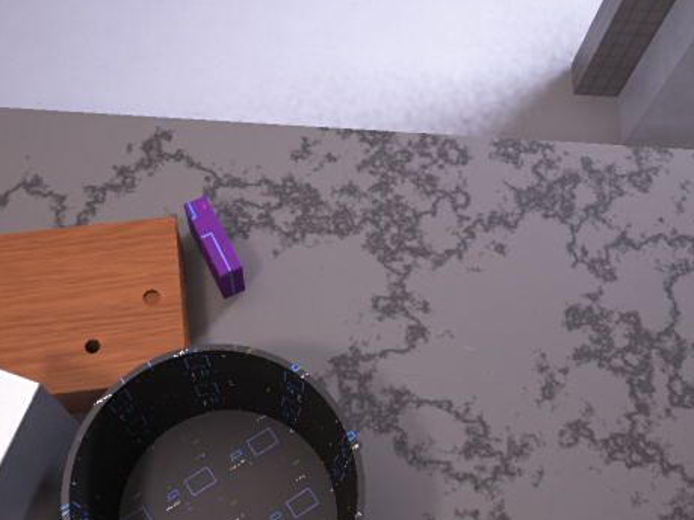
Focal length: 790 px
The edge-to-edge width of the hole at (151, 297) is 0.6in.
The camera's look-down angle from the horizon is 63 degrees.
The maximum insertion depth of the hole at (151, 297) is 0.2in.
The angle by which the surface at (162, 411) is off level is 86 degrees.
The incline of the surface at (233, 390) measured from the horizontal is 86 degrees.
